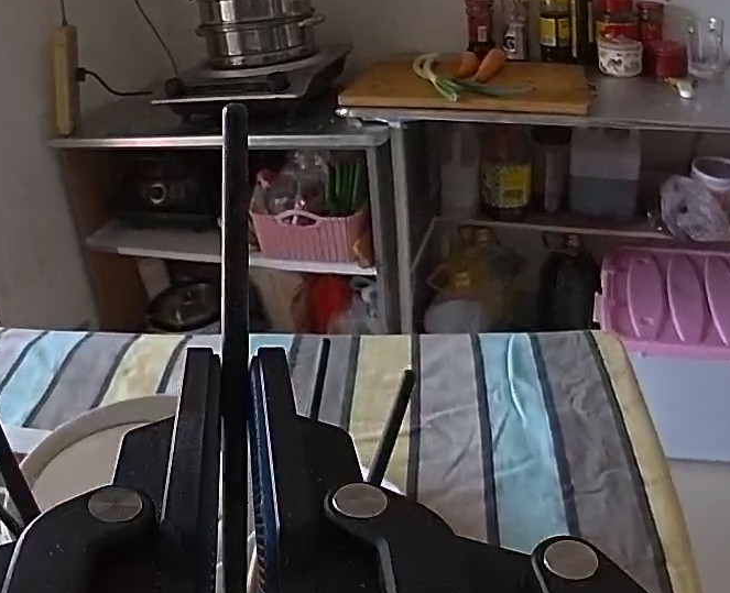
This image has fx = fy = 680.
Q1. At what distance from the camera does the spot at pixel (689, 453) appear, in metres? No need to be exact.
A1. 1.28 m

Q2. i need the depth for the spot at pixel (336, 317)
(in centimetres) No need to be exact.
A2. 160 cm

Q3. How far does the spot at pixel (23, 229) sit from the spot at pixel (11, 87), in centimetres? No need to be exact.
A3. 30 cm

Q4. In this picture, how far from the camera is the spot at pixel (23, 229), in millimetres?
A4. 1291 mm

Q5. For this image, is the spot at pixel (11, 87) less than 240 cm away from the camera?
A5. yes

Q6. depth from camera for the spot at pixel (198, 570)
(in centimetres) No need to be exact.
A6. 8 cm

